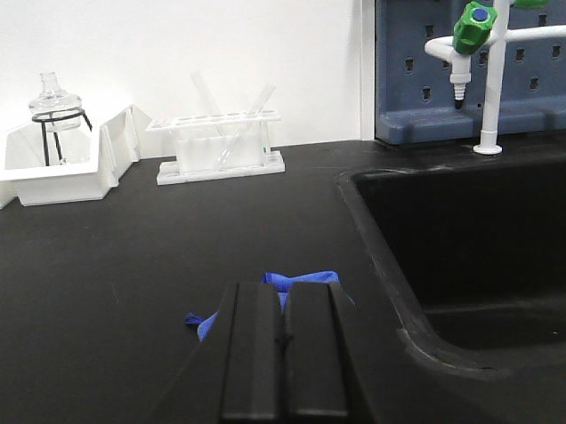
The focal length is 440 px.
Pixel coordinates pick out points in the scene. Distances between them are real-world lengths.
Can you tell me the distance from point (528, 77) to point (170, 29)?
2.178 feet

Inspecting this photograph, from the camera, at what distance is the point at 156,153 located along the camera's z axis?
0.889 meters

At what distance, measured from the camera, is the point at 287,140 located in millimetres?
893

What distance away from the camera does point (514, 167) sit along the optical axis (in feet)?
2.307

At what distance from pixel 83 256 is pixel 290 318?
498 mm

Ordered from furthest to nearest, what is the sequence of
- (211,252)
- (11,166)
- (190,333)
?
(11,166)
(211,252)
(190,333)

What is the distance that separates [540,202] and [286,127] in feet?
1.528

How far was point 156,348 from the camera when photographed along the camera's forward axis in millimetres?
376

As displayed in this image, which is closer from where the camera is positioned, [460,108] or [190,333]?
[190,333]

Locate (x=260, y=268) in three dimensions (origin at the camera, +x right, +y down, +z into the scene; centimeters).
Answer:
(-2.4, 6.0, 47.9)

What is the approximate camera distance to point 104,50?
0.818m

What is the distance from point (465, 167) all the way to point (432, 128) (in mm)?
106

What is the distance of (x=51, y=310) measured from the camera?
1.446 feet

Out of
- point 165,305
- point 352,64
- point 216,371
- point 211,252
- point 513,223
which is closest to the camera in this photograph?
point 216,371

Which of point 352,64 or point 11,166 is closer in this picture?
point 11,166

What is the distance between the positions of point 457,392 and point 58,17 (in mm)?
853

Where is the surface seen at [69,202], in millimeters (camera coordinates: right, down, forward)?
(-334, -16, 701)

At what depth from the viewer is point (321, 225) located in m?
0.559

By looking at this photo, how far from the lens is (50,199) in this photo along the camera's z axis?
2.284 ft

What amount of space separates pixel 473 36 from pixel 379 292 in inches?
12.14

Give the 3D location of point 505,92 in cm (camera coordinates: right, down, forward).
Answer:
(41.7, -22.5, 83.0)

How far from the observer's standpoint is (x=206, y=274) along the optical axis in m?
0.477

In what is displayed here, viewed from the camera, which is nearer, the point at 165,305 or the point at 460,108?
the point at 165,305
